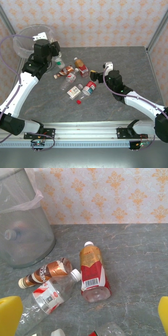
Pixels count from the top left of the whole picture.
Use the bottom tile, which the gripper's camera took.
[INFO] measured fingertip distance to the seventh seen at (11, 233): 397 mm
